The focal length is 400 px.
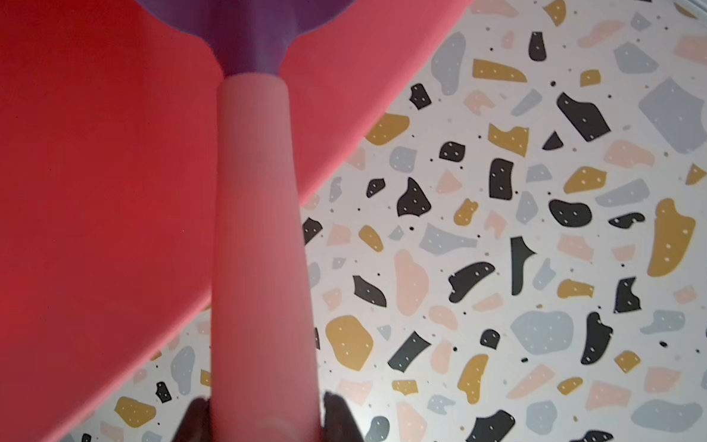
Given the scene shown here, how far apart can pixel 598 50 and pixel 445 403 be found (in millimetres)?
398

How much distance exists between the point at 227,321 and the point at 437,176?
433mm

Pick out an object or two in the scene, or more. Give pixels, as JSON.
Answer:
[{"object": "purple hand trowel", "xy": [261, 221]}]

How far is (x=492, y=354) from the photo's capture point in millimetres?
515

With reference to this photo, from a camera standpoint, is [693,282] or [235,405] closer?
[235,405]

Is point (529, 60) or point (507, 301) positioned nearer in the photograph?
point (529, 60)

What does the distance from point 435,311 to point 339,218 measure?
0.148 metres

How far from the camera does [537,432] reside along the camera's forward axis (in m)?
0.528

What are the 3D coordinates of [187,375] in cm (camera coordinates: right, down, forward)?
(-22.4, 19.5, 52.0)

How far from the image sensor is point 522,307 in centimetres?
50.7

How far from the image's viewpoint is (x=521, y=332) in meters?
0.511

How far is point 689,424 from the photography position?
523mm

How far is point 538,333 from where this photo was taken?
0.511 m

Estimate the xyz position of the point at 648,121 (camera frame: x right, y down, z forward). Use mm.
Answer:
(290, -98, 476)

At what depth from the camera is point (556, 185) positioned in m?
0.487

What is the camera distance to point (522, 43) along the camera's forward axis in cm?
46.8

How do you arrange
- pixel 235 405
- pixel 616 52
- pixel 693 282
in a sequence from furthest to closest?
pixel 693 282 → pixel 616 52 → pixel 235 405

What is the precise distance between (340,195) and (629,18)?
1.097 ft
